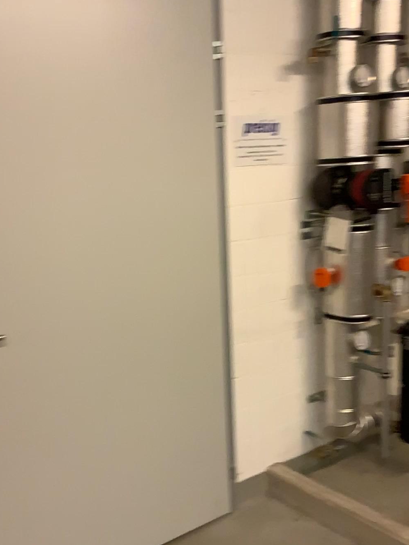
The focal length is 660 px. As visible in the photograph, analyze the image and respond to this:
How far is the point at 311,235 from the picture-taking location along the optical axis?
3.02 metres

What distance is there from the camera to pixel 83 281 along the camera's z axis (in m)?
2.31

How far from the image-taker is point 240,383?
286 centimetres

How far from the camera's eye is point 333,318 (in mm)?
2912

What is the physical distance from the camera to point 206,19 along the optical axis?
2.52 metres

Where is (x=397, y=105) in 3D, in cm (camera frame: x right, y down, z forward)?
(85, -73, 289)

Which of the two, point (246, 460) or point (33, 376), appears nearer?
point (33, 376)

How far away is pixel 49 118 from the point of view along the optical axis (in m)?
2.16

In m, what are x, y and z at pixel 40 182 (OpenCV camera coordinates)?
(-0.54, -0.29, 2.17)

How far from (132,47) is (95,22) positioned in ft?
0.52

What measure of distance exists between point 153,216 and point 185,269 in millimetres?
258

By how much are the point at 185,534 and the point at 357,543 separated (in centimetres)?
70

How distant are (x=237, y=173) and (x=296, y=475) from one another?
4.49ft

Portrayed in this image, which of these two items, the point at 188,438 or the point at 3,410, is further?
the point at 188,438

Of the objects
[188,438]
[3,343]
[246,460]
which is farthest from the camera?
[246,460]

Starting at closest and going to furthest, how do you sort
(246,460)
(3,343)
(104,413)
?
(3,343), (104,413), (246,460)

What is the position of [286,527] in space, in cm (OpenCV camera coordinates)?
(35, 107, 274)

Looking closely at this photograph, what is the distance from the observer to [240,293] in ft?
9.17

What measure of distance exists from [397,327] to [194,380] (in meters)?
1.04

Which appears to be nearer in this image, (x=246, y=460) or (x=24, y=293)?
(x=24, y=293)

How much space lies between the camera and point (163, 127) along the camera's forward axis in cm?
245

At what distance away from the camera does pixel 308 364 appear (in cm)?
313

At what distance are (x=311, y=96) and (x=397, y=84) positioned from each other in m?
0.45
